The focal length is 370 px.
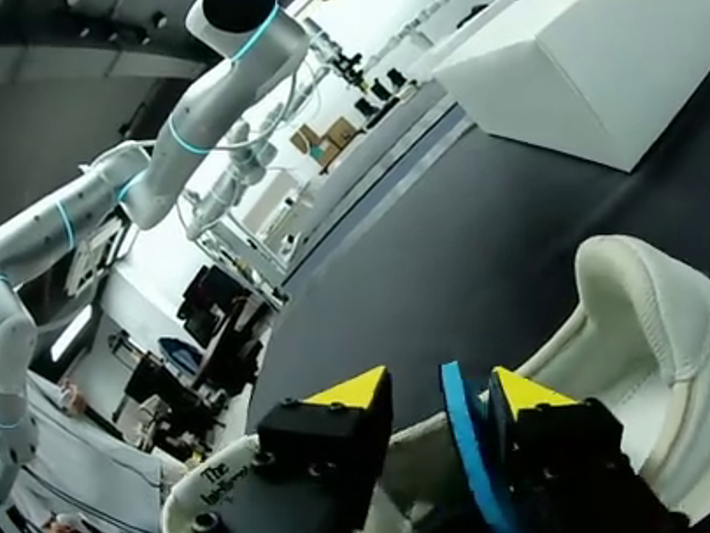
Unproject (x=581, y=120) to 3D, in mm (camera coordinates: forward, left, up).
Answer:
(238, -177, 118)

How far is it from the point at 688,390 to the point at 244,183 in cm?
182.3

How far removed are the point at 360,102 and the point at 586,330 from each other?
4076 mm

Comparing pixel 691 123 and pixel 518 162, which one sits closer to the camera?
pixel 691 123

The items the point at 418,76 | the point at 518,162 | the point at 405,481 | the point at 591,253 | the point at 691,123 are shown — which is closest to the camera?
the point at 591,253

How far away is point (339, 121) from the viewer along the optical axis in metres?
4.164

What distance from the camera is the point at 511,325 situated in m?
0.260

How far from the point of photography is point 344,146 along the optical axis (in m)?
4.240

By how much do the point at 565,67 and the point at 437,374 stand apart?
26.4cm

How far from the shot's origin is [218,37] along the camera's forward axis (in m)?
0.382

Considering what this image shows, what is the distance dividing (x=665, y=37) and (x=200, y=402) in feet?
15.523

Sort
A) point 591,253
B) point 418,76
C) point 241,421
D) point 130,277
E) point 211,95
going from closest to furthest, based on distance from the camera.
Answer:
point 591,253 → point 211,95 → point 418,76 → point 241,421 → point 130,277

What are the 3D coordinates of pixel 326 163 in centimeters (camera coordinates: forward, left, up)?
(429.2, 36.3, 120.7)

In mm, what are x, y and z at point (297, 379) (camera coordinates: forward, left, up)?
(571, 98, -180)

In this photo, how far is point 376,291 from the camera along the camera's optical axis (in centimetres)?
52.6

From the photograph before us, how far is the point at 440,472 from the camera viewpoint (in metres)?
0.121

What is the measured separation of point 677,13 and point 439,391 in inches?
15.56

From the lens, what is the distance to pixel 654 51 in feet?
0.603

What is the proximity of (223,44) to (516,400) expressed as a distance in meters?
0.491

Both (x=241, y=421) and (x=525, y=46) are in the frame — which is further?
(x=241, y=421)

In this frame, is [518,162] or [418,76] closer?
[518,162]

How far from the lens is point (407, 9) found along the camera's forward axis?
373.2 cm

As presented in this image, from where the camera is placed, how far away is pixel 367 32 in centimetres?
389.9
